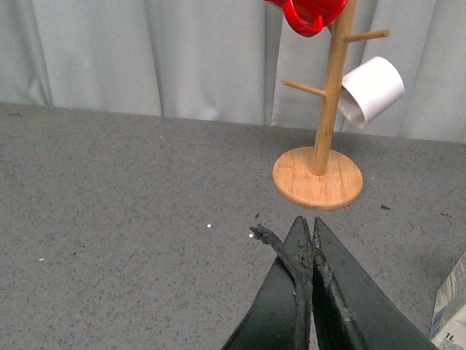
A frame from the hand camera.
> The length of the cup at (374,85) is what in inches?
3.5
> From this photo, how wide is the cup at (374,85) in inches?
2.4
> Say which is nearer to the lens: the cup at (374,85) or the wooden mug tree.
cup
